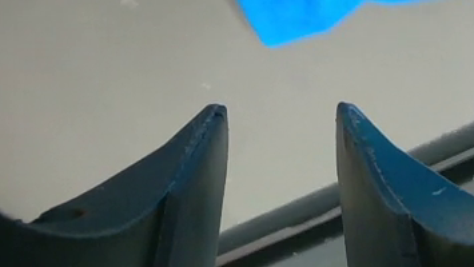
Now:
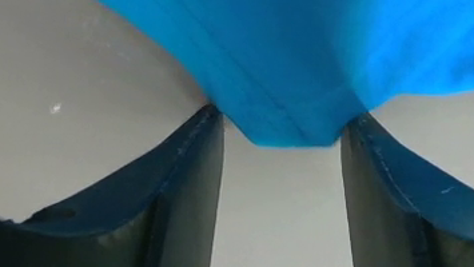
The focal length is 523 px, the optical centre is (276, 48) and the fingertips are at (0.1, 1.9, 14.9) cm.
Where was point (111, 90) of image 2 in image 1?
out of view
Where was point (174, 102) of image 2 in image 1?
[214, 4]
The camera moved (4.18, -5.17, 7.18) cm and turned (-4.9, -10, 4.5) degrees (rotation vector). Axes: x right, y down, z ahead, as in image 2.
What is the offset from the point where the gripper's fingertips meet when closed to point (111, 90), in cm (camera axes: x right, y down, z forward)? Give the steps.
In image 1: out of view, so can't triangulate
Estimated depth: about 14.4 cm
Right of the camera = (x - centre x) * depth / focal length = (111 - 276) * 14.4 / 523 = -4.5 cm
Down from the camera = (y - centre y) * depth / focal length = (90 - 48) * 14.4 / 523 = 1.2 cm
Offset = (right, down, depth) - fingertips = (-4.5, 1.2, 14.4) - (0.1, 1.9, 14.9) = (-4.6, -0.7, -0.5) cm
Would closing now pinch that exact spot? maybe
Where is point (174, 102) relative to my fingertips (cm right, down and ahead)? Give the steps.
In image 1: (214, 4)
Lens distortion: small
Corrected for the turn = (214, 4) rotated by (4.9, 10, -4.5) degrees = (300, -40)
Shift in y = -40 - 102 = -142 px
Pixels from centre = -40 - 48 = -88 px
Depth = (focal length * move down - pixels from centre * move ahead) / shift = (523 * (-5.17) - (-88) * 7.18) / (-142) = (-2703.91 - (-631.84)) / (-142) = -2072.07 / (-142) = 14.6 cm
Right of the camera = (x - centre x) * depth / focal length = (174 - 276) * 14.6 / 523 = -2.8 cm
Down from the camera = (y - centre y) * depth / focal length = (102 - 48) * 14.6 / 523 = 1.5 cm
Offset = (right, down, depth) - fingertips = (-2.8, 1.5, 14.6) - (0.1, 1.9, 14.9) = (-2.9, -0.4, -0.3) cm
Would closing now pinch that exact spot? maybe
